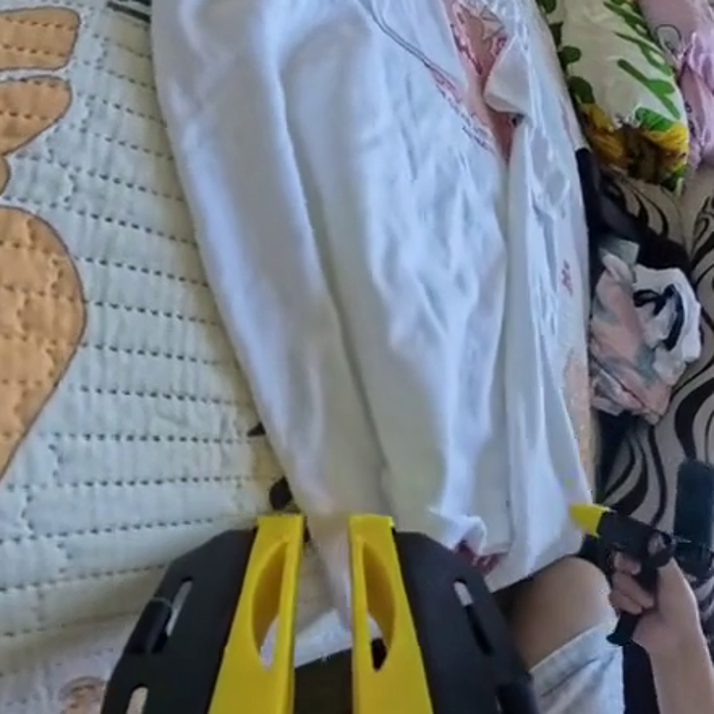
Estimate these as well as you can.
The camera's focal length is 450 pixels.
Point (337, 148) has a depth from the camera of 0.182 m.
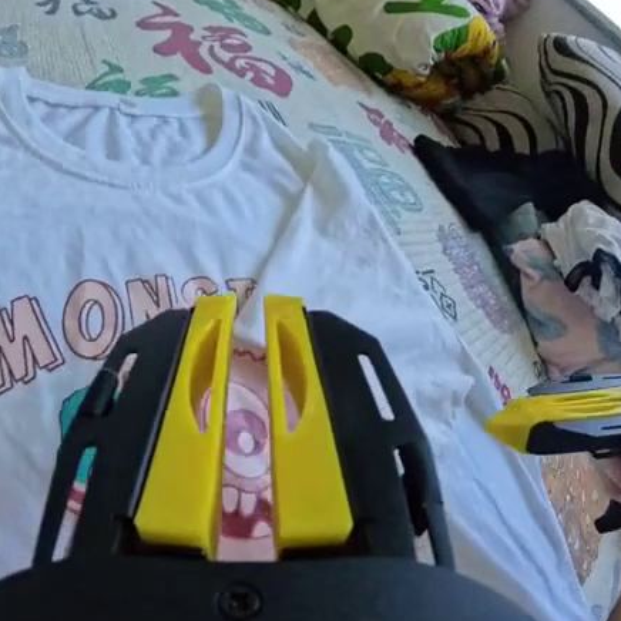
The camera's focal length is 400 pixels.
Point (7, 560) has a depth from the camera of 0.104 m.
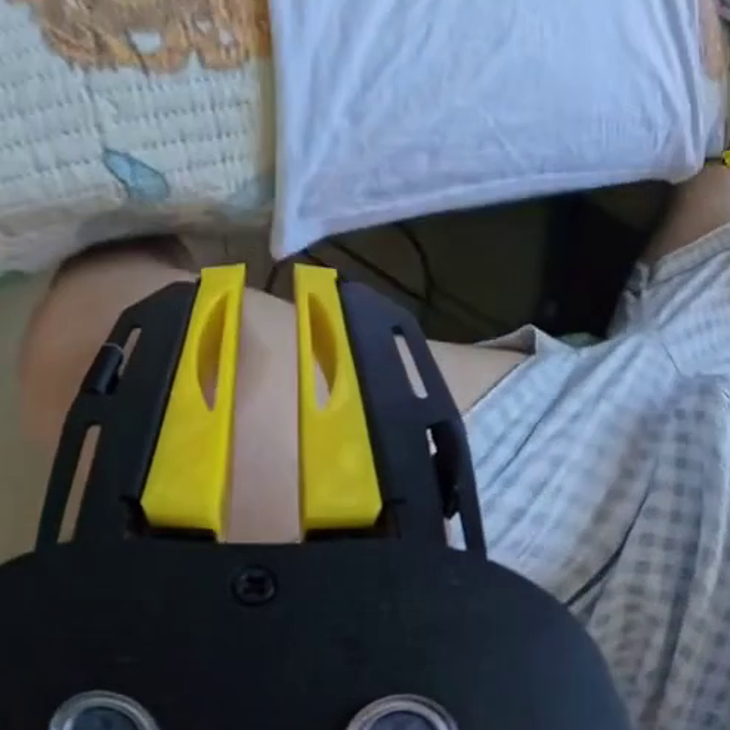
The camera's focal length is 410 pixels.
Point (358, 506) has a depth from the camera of 0.070 m.
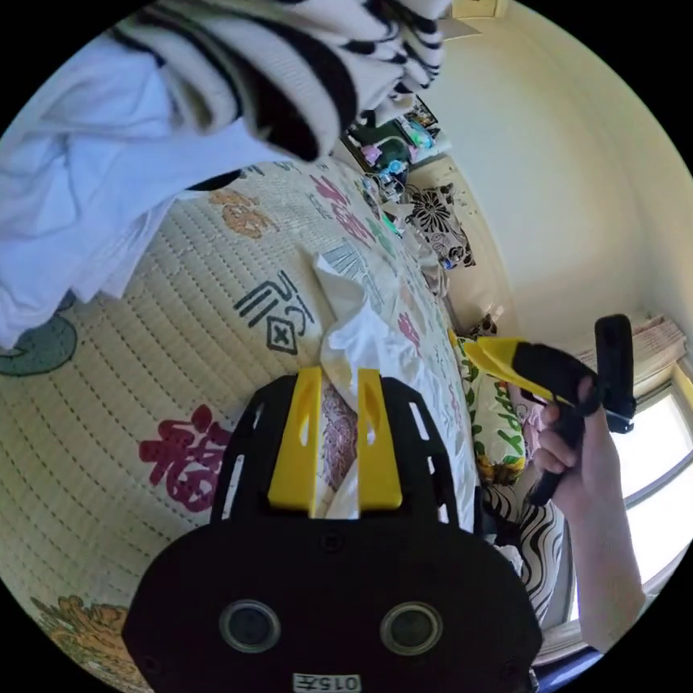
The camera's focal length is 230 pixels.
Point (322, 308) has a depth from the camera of 0.241 m.
